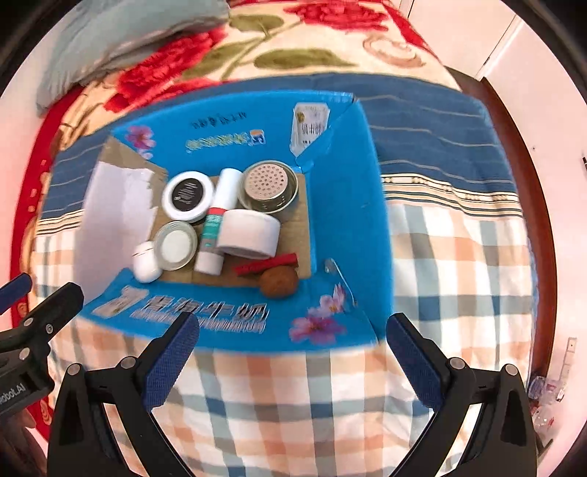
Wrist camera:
Q: I'm curious how wide the brown ball is. Use centimetres. Number only.
A: 4.1
